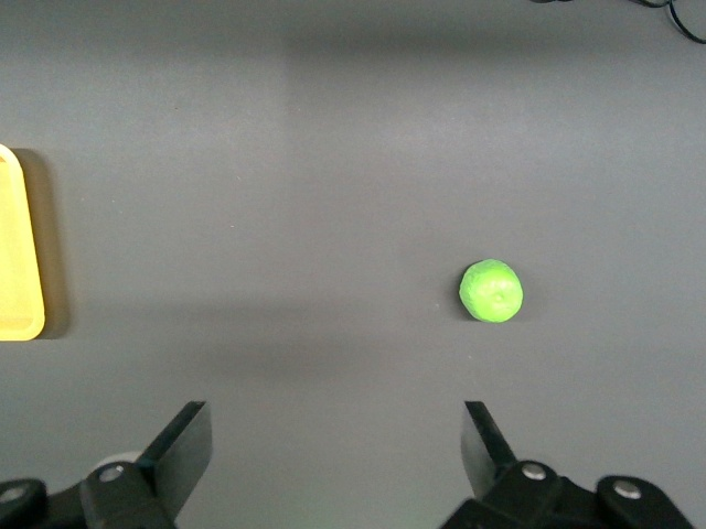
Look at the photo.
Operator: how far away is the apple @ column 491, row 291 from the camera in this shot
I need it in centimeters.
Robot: 49.9 cm
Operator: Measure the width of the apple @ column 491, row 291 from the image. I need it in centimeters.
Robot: 7.2 cm
